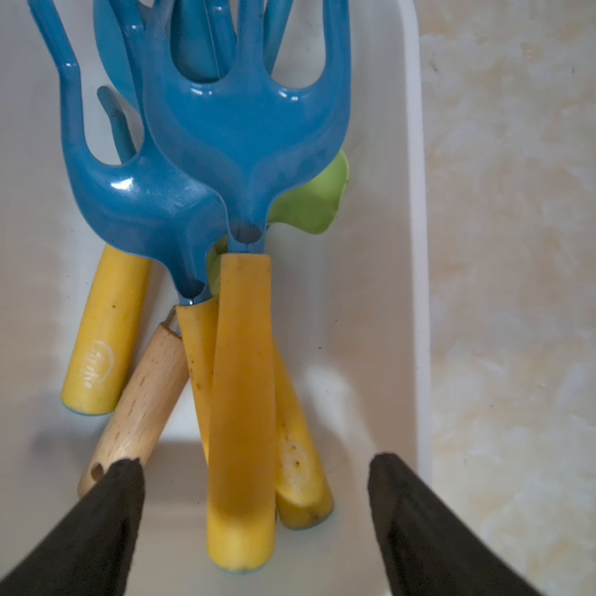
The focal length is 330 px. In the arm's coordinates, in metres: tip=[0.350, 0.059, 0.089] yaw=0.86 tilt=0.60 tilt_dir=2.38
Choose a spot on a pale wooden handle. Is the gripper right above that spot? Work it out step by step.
Pale wooden handle: pixel (158, 379)
Going straight down, the gripper lands at: (251, 461)
Offset right in the image: about -0.039 m
Offset up in the image: about 0.022 m
Image right, in the arm's axes = (cos(yaw), sin(yaw)) = (cos(0.86), sin(0.86)) = (0.652, 0.758)
Image up, in the arm's axes = (-sin(yaw), cos(yaw)) = (-0.758, 0.652)
Move = offset right * image right + offset up * image up = -0.039 * (0.652, 0.758) + 0.022 * (-0.758, 0.652) = (-0.042, -0.015) m
New position = tip + move = (0.350, 0.059) + (-0.042, -0.015) = (0.308, 0.044) m
Length of the move = sqrt((-0.042)^2 + (-0.015)^2) = 0.045 m
Lined up (within 0.02 m)? 0.045 >= 0.02, so no
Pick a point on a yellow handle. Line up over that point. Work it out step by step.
Yellow handle: pixel (102, 356)
Going straight down, the gripper lands at: (251, 461)
Offset right in the image: about -0.062 m
Offset up in the image: about 0.031 m
Image right, in the arm's axes = (cos(yaw), sin(yaw)) = (cos(0.86), sin(0.86)) = (0.652, 0.758)
Image up, in the arm's axes = (-sin(yaw), cos(yaw)) = (-0.758, 0.652)
Move = offset right * image right + offset up * image up = -0.062 * (0.652, 0.758) + 0.031 * (-0.758, 0.652) = (-0.064, -0.027) m
New position = tip + move = (0.350, 0.059) + (-0.064, -0.027) = (0.286, 0.032) m
Length of the move = sqrt((-0.064)^2 + (-0.027)^2) = 0.069 m
Already lined up (within 0.02 m)? 0.069 >= 0.02, so no
